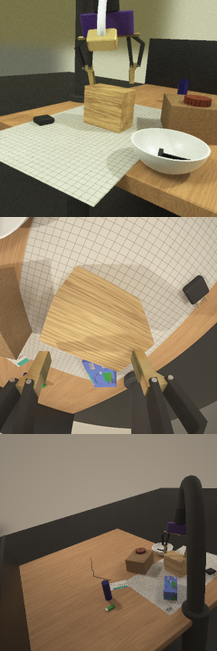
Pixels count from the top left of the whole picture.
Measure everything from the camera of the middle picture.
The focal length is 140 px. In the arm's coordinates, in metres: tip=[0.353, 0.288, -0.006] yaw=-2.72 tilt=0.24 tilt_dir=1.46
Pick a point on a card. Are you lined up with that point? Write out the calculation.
Card: pixel (19, 360)
Where the gripper would land: (91, 349)
Gap right in the image ~ -0.218 m
Gap up in the image ~ -0.191 m
Image right, in the arm's axes = (cos(yaw), sin(yaw)) = (cos(-2.72), sin(-2.72)) = (-0.912, -0.409)
Image up, in the arm's axes = (-sin(yaw), cos(yaw)) = (0.409, -0.912)
Move = gap right * image right + gap up * image up = -0.218 * (-0.912, -0.409) + (-0.191) * (0.409, -0.912) = (0.121, 0.263) m
Target = tip + move = (0.353, 0.288) + (0.121, 0.263) = (0.474, 0.551) m
Distance to move = sqrt(0.121**2 + 0.263**2) = 0.289 m
Lined up (within 0.02 m)? 0.289 >= 0.02, so no
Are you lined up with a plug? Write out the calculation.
Plug: pixel (196, 290)
Where the gripper would land: (91, 349)
Gap right in the image ~ 0.143 m
Gap up in the image ~ 0.047 m
Image right, in the arm's axes = (cos(yaw), sin(yaw)) = (cos(-2.72), sin(-2.72)) = (-0.912, -0.409)
Image up, in the arm's axes = (-sin(yaw), cos(yaw)) = (0.409, -0.912)
Move = gap right * image right + gap up * image up = 0.143 * (-0.912, -0.409) + 0.047 * (0.409, -0.912) = (-0.111, -0.101) m
Target = tip + move = (0.353, 0.288) + (-0.111, -0.101) = (0.242, 0.187) m
Distance to move = sqrt((-0.111)**2 + (-0.101)**2) = 0.150 m
Lined up (within 0.02 m)? 0.150 >= 0.02, so no
